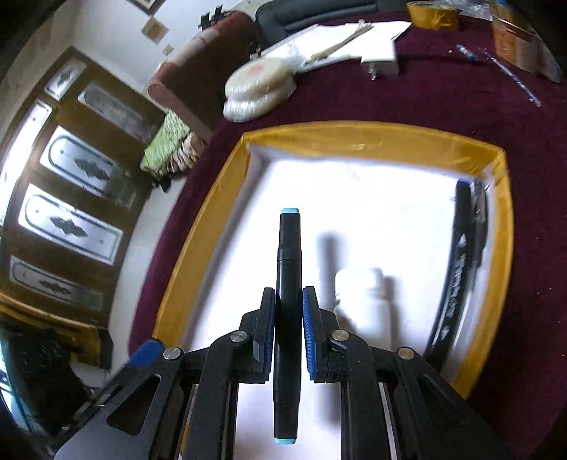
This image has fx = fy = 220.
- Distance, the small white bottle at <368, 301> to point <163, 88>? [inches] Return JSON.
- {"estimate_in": 48.7}
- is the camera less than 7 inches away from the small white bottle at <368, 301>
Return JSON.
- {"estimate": true}
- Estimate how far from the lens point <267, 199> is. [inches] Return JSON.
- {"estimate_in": 8.0}
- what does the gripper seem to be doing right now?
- it seems to be holding a slim black stick-like item over the white container, either picking it up or putting it in.
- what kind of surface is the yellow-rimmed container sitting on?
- it's sitting on a table covered with a dark maroon cloth.
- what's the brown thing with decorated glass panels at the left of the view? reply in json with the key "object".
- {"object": "door"}
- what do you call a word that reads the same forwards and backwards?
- it's called a palindrome, like "level".
